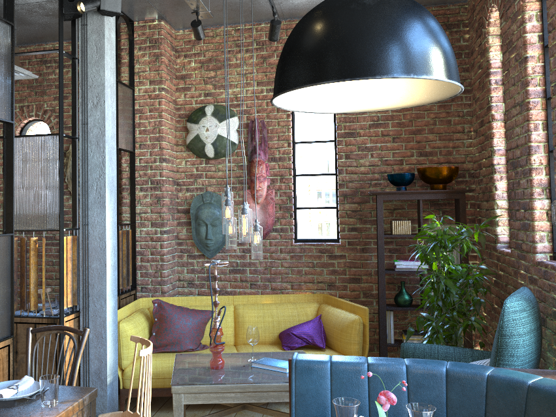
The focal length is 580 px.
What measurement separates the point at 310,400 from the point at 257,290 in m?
2.69

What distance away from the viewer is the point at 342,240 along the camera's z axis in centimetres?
534

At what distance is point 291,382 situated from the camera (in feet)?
9.24

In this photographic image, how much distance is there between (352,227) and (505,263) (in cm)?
141

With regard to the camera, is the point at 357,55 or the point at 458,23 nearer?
the point at 357,55

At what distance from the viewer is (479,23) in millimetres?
4722

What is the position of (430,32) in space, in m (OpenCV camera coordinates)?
(0.38, -0.45, 1.49)

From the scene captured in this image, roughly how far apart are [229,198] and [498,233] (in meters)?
2.08

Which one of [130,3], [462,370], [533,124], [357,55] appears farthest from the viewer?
[130,3]

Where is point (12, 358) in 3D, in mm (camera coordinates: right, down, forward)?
(-1536, 878, 3239)

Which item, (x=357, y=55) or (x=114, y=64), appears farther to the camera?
(x=114, y=64)

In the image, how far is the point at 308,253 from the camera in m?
5.38

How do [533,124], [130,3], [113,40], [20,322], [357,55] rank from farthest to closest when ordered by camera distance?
[130,3], [113,40], [20,322], [533,124], [357,55]

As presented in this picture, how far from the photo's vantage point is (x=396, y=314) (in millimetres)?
5290

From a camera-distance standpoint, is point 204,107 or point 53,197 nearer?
point 53,197

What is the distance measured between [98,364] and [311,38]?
3278mm

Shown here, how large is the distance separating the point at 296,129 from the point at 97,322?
260 centimetres

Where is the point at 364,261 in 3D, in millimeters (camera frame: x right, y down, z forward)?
(763, 470, 5323)

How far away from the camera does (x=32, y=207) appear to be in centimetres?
384

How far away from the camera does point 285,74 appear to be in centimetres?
155

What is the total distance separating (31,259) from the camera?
382cm

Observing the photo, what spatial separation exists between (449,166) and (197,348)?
8.75ft

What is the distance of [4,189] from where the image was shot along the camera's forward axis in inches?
152
